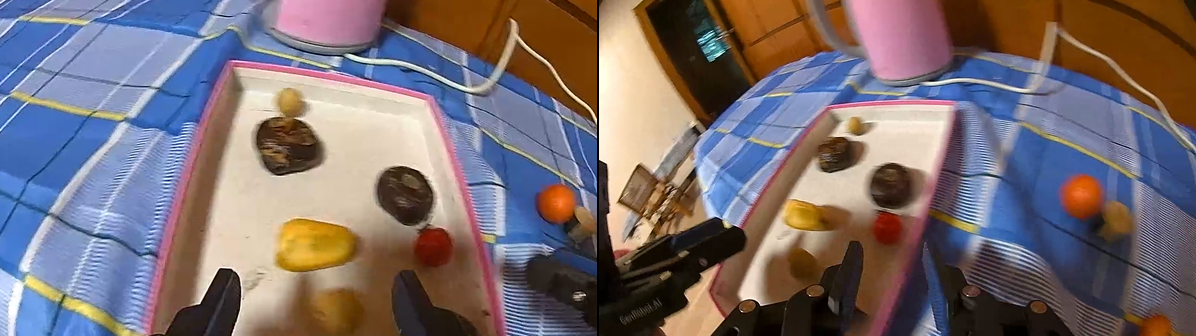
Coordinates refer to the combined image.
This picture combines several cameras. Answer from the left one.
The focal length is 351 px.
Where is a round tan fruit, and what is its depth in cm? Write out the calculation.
Position in the image: (334, 309)
Endpoints: (311, 313), (363, 310)
Apparent size = sqrt((363 - 311)^2 + (313 - 310)^2) = 52 px
Real size ≈ 2.8 cm
Depth = focal length * real size / apparent size = 351 * 2.8 / 52 = 18.9 cm
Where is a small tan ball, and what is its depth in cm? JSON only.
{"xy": [288, 102], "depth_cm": 27.8}
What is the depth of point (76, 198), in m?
0.198
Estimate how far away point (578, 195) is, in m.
0.332
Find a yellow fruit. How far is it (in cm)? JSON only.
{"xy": [314, 244], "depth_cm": 18.6}
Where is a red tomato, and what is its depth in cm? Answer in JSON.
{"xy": [432, 246], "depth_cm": 20.8}
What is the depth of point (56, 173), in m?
0.208
